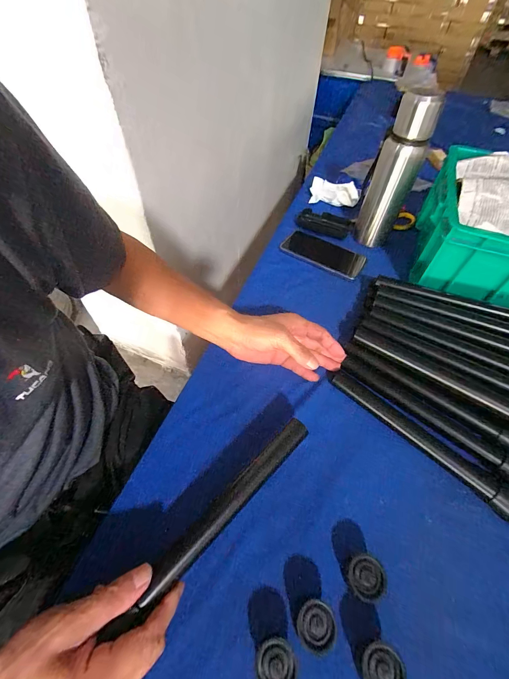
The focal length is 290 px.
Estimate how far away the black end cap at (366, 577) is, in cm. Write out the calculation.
Edge pixels: (365, 553), (365, 601)
Actual size ≈ 4.7 cm
Size in pixels = 601 − 553 = 48 px
Distance from the camera = focal length × actual size ÷ size in pixels = 290 × 4.7 ÷ 48 = 28.4 cm
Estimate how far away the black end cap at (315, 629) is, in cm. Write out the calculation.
Edge pixels: (316, 599), (316, 652)
Actual size ≈ 4.8 cm
Size in pixels = 652 − 599 = 53 px
Distance from the camera = focal length × actual size ÷ size in pixels = 290 × 4.8 ÷ 53 = 26.3 cm
